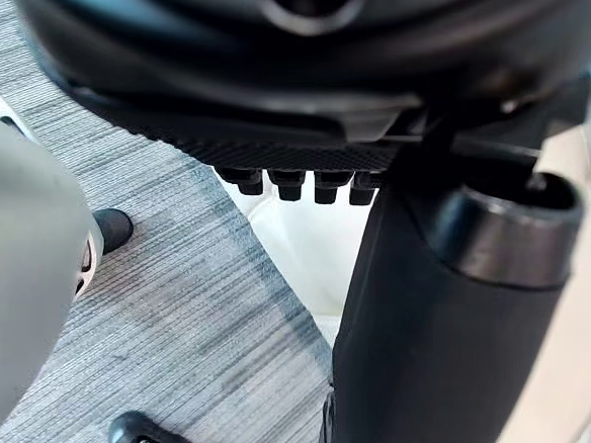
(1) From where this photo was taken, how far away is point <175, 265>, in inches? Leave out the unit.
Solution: 23.2
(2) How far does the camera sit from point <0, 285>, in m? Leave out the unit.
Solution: 0.126
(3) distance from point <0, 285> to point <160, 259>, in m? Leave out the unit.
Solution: 0.481
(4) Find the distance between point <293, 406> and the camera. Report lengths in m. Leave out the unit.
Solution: 0.608
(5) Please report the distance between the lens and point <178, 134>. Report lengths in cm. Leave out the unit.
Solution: 6.0
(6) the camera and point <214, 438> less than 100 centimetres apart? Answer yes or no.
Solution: yes
